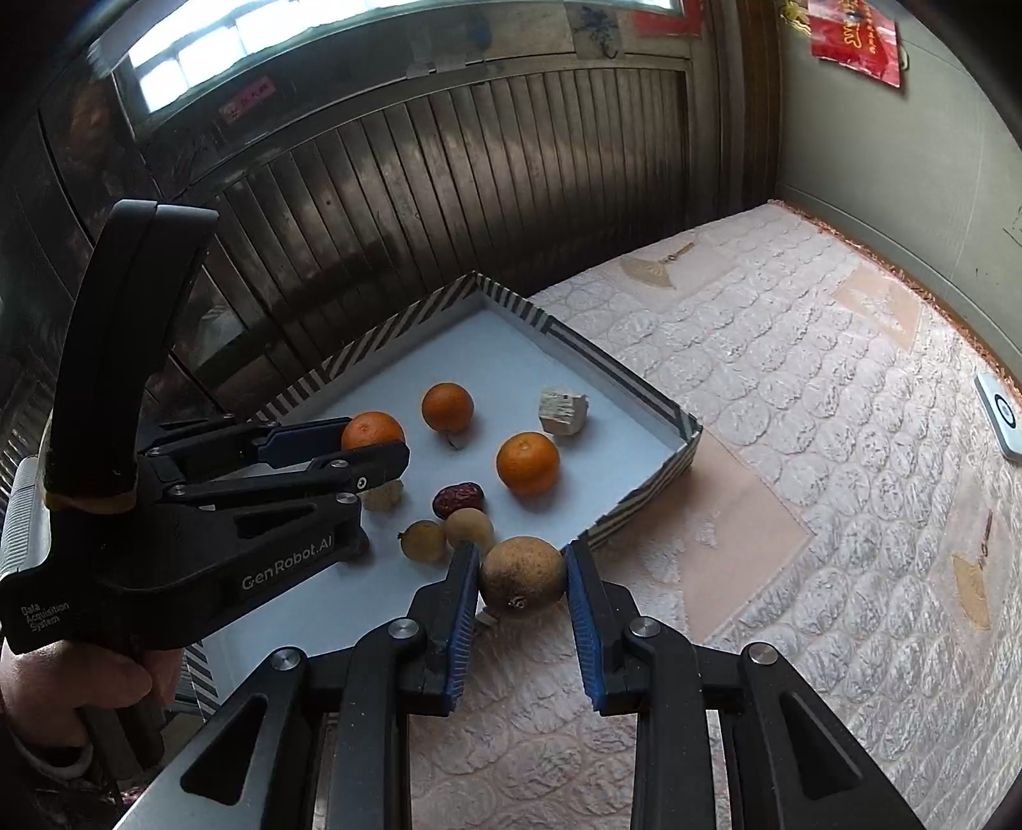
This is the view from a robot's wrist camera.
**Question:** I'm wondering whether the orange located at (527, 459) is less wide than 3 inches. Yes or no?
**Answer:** yes

